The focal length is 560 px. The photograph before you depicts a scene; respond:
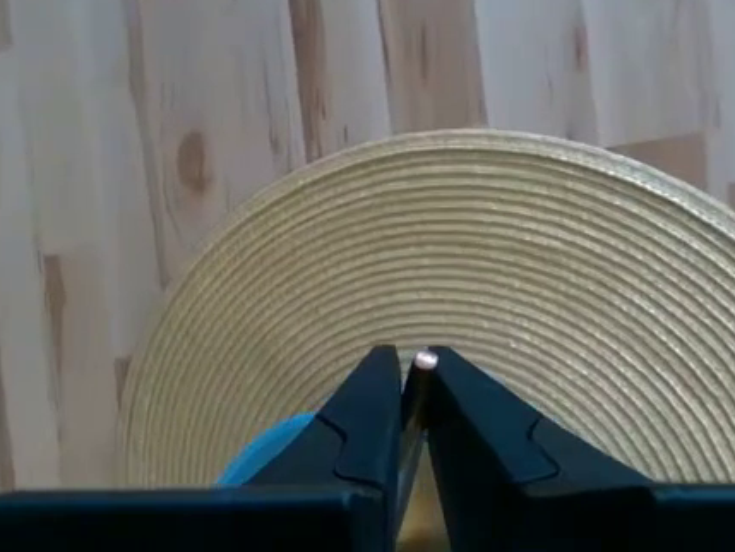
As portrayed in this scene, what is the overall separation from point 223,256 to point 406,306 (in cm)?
10.0

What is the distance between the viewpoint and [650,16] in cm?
22.3

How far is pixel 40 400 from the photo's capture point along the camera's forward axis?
0.335 metres

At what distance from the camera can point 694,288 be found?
22.0 centimetres

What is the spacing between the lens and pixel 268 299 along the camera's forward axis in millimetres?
281

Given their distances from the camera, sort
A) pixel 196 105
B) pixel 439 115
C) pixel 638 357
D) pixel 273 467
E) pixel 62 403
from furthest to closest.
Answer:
pixel 62 403 > pixel 196 105 > pixel 439 115 > pixel 638 357 > pixel 273 467

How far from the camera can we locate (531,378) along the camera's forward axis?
0.243 metres

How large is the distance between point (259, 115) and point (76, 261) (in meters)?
0.143

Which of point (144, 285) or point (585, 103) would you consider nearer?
point (585, 103)

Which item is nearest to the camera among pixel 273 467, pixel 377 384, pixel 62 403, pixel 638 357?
pixel 273 467

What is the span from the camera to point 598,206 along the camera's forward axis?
23.0 centimetres

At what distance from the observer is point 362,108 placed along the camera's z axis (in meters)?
0.263

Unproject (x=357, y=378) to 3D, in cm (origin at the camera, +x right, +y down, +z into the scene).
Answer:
(-0.2, 1.6, 8.9)

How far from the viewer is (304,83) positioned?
0.892 ft

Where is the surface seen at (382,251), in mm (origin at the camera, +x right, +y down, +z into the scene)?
(7, -12, 261)

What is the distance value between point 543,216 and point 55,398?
29.7cm

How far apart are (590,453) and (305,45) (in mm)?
252

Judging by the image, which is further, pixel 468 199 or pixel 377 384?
pixel 468 199

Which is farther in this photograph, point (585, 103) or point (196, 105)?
point (196, 105)

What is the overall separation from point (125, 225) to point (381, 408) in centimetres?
27.4

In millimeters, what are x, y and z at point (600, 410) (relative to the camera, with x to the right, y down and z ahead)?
(99, 57, 235)

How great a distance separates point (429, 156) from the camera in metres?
0.251

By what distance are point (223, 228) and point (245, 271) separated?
0.085 feet
